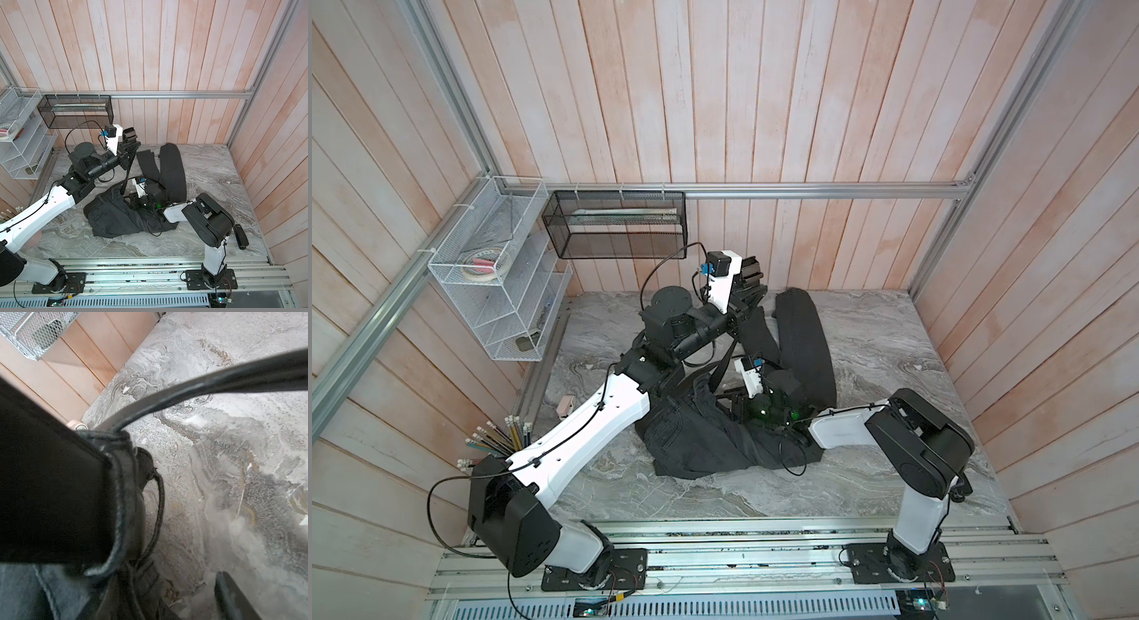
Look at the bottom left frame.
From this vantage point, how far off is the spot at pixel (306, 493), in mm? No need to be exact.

About 147 mm.

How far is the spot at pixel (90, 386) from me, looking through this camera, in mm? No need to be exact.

About 600 mm.

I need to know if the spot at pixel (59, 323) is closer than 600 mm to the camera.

Yep.

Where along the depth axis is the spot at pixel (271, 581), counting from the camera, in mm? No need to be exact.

About 135 mm.

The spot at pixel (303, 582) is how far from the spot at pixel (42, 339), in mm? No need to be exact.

About 547 mm.

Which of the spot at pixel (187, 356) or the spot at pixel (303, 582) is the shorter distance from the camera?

The spot at pixel (303, 582).

